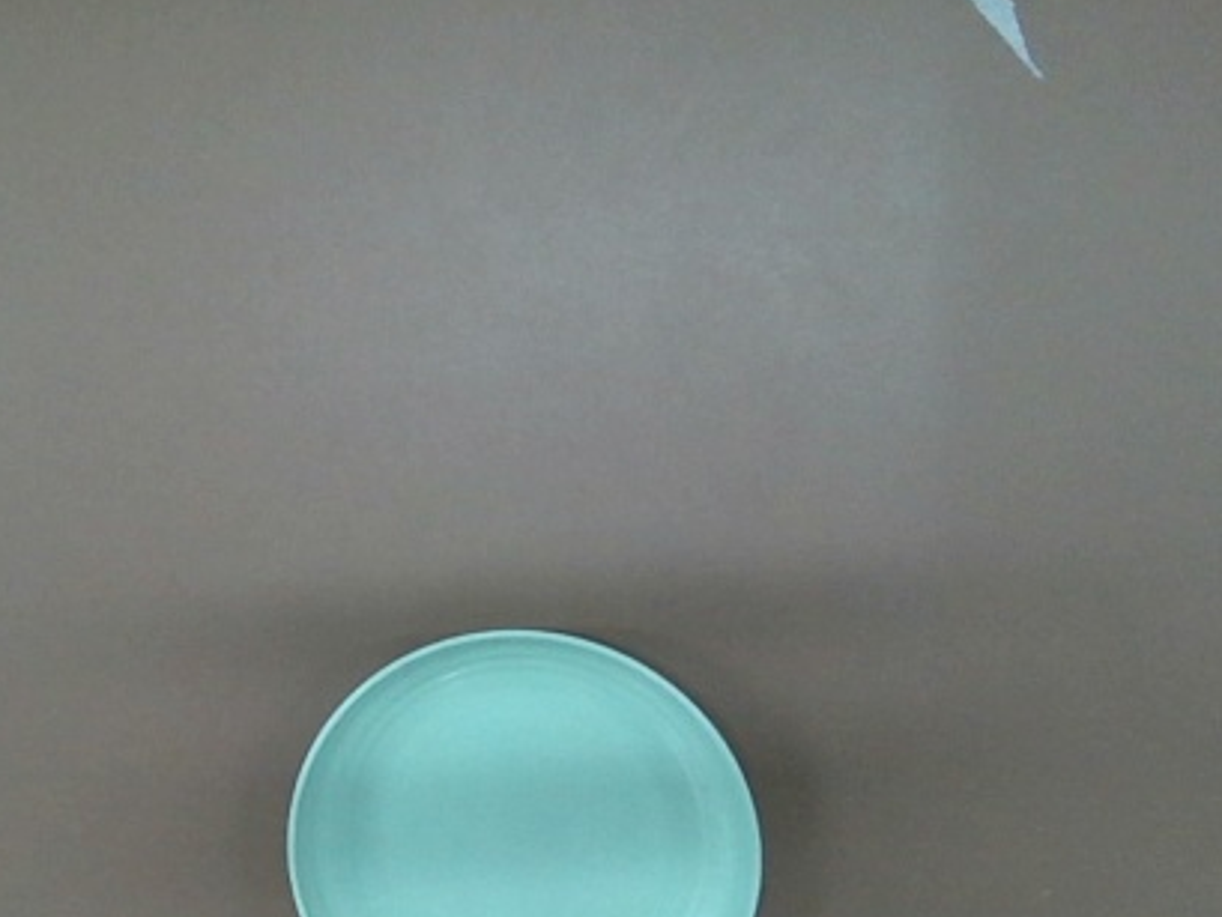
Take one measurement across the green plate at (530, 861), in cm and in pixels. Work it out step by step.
Actual size ~ 19.6 cm
Opposite edges: (291, 852), (760, 852)
Apparent size = 760 - 291 = 469 px
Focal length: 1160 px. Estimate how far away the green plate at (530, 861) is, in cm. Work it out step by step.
Distance = focal length * actual size / apparent size = 1160 * 19.6 / 469 = 48.5 cm
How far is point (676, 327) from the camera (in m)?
0.46
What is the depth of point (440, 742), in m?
0.50
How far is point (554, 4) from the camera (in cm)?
44.4
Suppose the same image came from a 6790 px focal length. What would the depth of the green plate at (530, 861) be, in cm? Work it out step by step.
Distance = focal length * actual size / apparent size = 6790 * 19.6 / 469 = 283.8 cm
